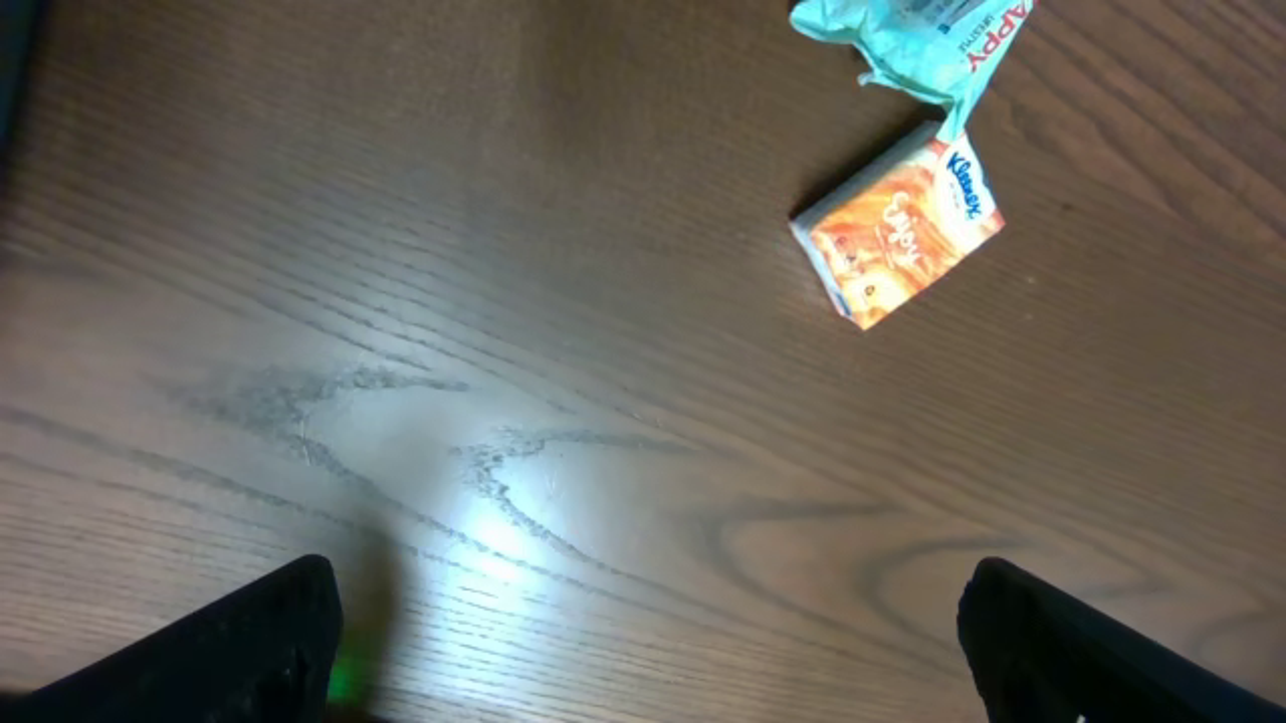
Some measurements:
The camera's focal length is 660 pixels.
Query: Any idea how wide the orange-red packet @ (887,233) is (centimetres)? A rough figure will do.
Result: 8
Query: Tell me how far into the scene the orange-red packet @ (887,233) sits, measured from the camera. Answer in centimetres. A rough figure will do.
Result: 26
